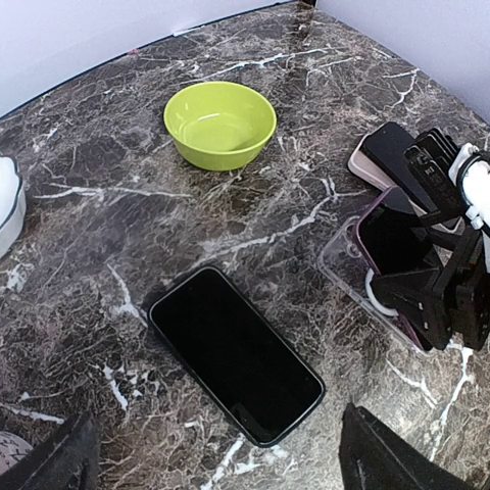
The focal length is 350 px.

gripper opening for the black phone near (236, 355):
7.4 centimeters
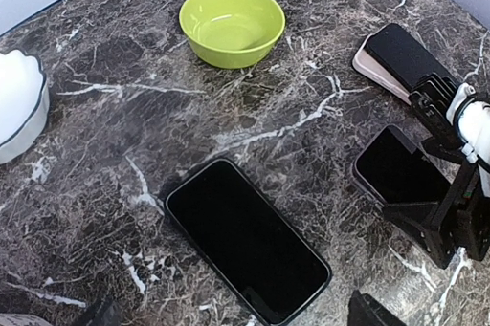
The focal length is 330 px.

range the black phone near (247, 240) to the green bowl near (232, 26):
24.5 centimeters
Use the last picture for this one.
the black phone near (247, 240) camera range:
26.7 centimeters
